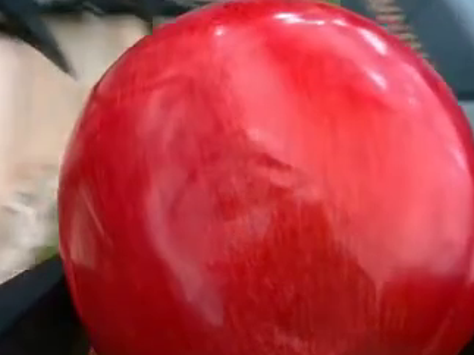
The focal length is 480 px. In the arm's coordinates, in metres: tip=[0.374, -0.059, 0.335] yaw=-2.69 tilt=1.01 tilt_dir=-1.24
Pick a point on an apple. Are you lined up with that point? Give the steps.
Apple: at (276, 206)
Where the gripper would land, going straight down: (265, 255)
Offset right in the image ≈ -0.011 m, after correcting for the viewing angle (in raw pixels, the point is right of the landing spot)
Offset up in the image ≈ -0.014 m, after correcting for the viewing angle (in raw pixels, the point is above the landing spot)
Image right, in the arm's axes = (cos(yaw), sin(yaw)) = (cos(-2.69), sin(-2.69)) = (-0.900, -0.436)
Image up, in the arm's axes = (-sin(yaw), cos(yaw)) = (0.436, -0.900)
Move = offset right * image right + offset up * image up = -0.011 * (-0.900, -0.436) + (-0.014) * (0.436, -0.900) = (0.004, 0.017) m
Goal = tip + move = (0.374, -0.059) + (0.004, 0.017) = (0.378, -0.042) m
Length of the move = sqrt(0.004^2 + 0.017^2) = 0.017 m
Lined up (within 0.02 m)? 0.017 < 0.02, so yes
